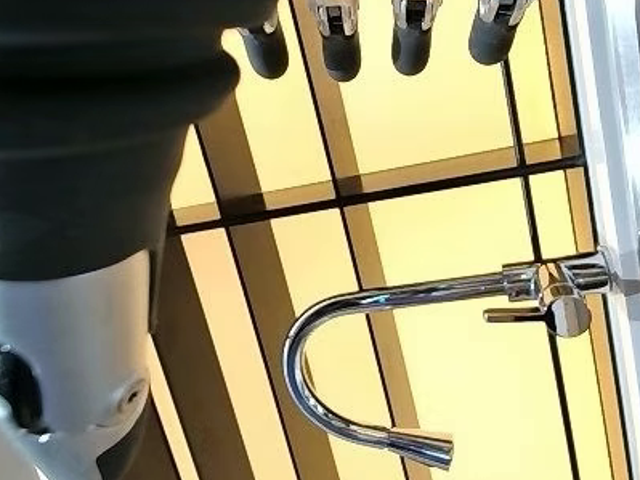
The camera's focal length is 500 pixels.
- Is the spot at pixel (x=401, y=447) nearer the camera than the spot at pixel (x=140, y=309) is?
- No.
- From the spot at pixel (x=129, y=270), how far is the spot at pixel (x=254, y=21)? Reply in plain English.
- I get 3.4 centimeters.
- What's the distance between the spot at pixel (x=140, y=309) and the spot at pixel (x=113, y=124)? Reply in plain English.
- It comes to 2.5 centimeters.
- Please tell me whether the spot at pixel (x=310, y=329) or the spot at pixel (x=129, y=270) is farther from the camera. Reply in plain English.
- The spot at pixel (x=310, y=329) is the farther one.
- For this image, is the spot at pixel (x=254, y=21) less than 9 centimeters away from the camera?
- Yes.
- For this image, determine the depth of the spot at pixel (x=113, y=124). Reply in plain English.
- The spot at pixel (x=113, y=124) sits about 4.9 centimeters away.
